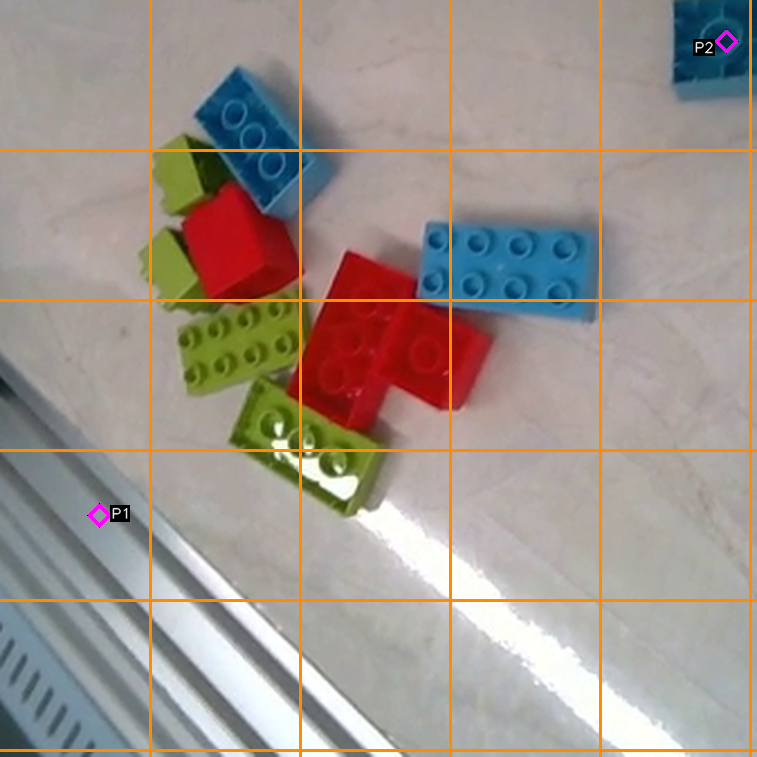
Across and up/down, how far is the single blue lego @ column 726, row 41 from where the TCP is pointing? The planar move that aligns the end effector with the single blue lego @ column 726, row 41 is 122 millimeters to the right and 4 millimeters up.
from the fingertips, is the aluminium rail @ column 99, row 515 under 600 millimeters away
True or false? true
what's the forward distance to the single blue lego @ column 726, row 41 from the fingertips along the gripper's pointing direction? Along the tool axis, the single blue lego @ column 726, row 41 sits beyond the tool tip by 230 millimeters.
